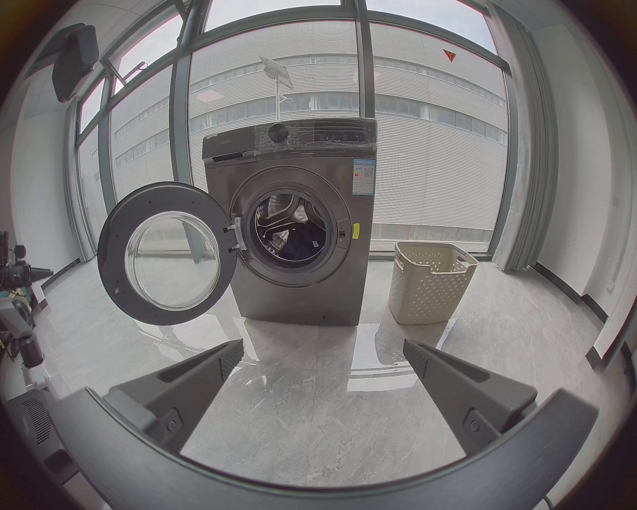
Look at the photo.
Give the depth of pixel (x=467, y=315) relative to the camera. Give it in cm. Roughly 76.3 centimetres
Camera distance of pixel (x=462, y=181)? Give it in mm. Roughly 1097 millimetres
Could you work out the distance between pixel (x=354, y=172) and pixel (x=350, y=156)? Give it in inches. Roughly 1.9 inches
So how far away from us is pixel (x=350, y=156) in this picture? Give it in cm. Roughly 46.6 centimetres
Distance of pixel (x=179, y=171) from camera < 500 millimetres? No
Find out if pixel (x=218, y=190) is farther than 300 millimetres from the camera Yes
